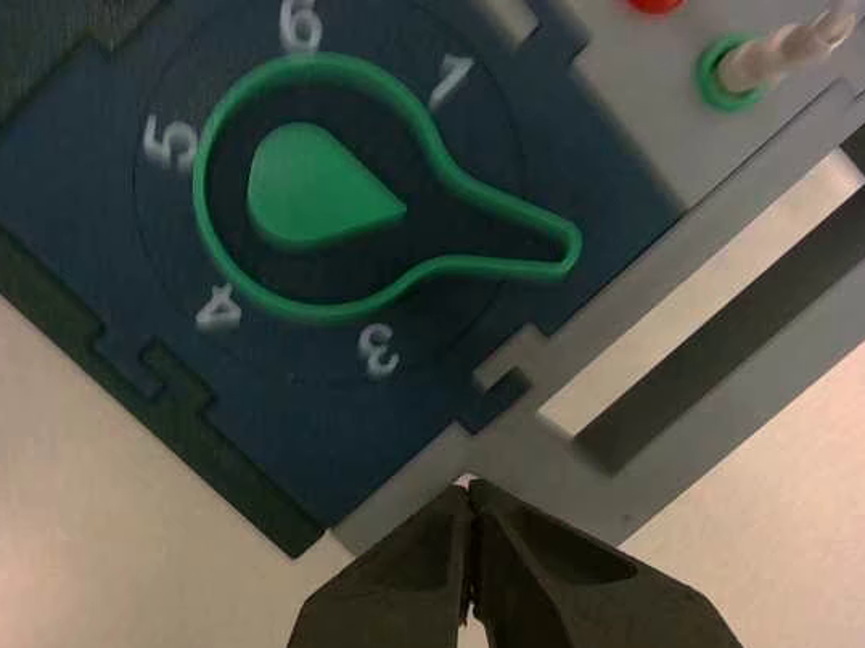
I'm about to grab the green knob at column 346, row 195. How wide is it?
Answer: 24 millimeters
